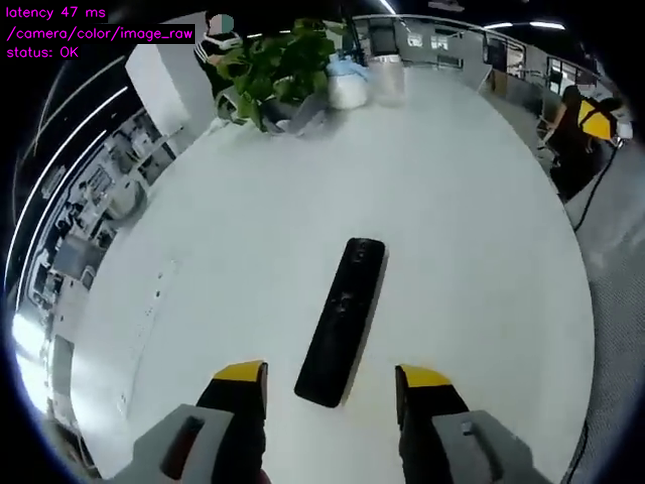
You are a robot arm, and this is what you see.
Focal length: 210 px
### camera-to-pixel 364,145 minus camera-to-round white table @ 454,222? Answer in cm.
Roughly 10.1 centimetres

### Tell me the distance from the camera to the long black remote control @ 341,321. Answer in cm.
Roughly 17.1 centimetres

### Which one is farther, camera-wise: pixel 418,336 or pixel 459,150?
Pixel 459,150

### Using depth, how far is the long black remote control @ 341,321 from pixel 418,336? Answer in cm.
Roughly 6.7 centimetres

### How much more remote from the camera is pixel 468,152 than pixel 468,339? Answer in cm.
Roughly 11.2 centimetres

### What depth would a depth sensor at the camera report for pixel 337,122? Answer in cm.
Roughly 38.9 centimetres

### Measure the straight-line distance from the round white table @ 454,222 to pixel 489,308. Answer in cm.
Roughly 9.7 centimetres

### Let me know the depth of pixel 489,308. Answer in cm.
Roughly 15.0 centimetres

